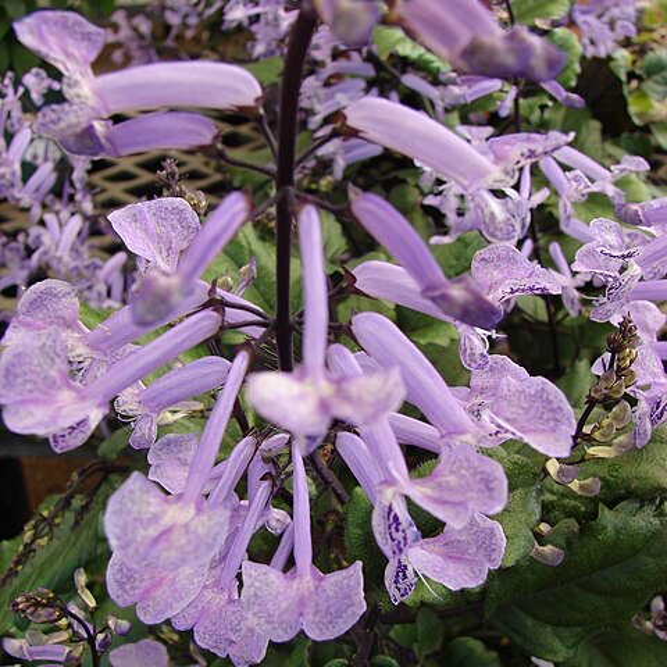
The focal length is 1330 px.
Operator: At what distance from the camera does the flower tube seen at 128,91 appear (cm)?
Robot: 15.5 centimetres
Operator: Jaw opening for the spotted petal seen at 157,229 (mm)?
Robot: 11 millimetres
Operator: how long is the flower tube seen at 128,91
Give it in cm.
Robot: 2.8 centimetres
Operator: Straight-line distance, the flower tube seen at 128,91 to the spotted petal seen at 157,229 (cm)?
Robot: 2.7 centimetres
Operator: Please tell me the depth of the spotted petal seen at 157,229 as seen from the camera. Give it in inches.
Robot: 7.0 inches
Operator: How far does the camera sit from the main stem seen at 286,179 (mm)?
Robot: 159 millimetres
